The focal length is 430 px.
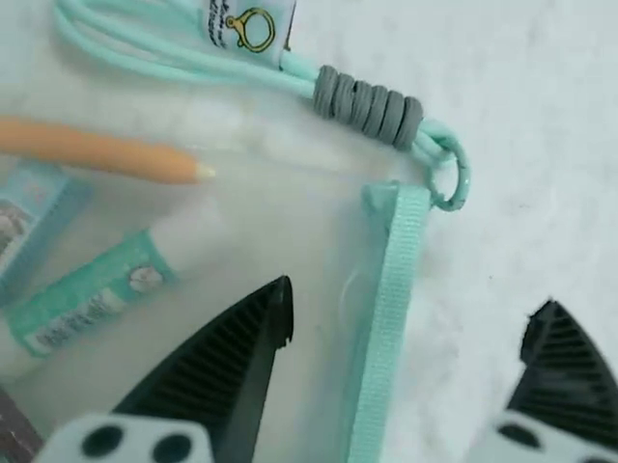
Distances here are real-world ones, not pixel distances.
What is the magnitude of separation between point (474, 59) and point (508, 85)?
1.5 centimetres

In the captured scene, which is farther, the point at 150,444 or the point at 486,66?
the point at 486,66

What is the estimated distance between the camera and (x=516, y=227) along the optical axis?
14.9cm

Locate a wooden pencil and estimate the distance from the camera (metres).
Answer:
(96,152), 0.137 metres

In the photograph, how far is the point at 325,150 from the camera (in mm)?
149

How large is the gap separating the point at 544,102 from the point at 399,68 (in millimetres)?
52

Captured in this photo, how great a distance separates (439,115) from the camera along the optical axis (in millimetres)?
151

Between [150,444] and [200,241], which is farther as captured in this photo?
[200,241]

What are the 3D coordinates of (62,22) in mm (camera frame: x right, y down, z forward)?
(-86, -71, 146)

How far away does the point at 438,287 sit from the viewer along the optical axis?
14.7cm

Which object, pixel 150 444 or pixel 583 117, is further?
pixel 583 117

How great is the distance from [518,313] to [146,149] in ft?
0.438

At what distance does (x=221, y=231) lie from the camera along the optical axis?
5.61 inches

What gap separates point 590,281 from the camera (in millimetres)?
148

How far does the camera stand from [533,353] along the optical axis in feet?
0.313

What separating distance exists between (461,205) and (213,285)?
0.286 ft

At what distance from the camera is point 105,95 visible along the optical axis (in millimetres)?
149

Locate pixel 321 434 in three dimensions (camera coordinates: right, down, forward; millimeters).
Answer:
(1, 66, 143)

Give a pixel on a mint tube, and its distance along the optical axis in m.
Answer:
(88, 300), 0.135 m
